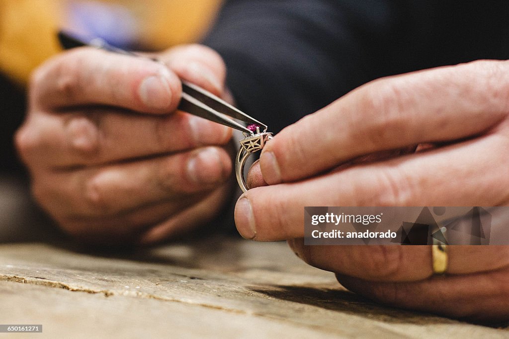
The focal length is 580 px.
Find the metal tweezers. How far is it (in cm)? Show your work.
Pixel: (189, 92)
Edge pixels: (61, 31), (266, 130)
Size in pixels = √((266 − 61)² + (130 − 31)²) = 228 px
True size ≈ 8.6 cm
Depth = focal length × true size / size in pixels = 580 × 8.6 / 228 = 21.9 cm
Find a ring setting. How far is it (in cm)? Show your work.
Pixel: (249, 150)
Edge pixels: (238, 185), (259, 126)
Size in pixels = √((259 − 238)² + (185 − 126)²) = 63 px
True size ≈ 2.1 cm
Depth = focal length × true size / size in pixels = 580 × 2.1 / 63 = 19.3 cm
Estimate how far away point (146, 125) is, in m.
0.24
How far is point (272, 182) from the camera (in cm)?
18.6
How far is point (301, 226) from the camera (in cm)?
17.6
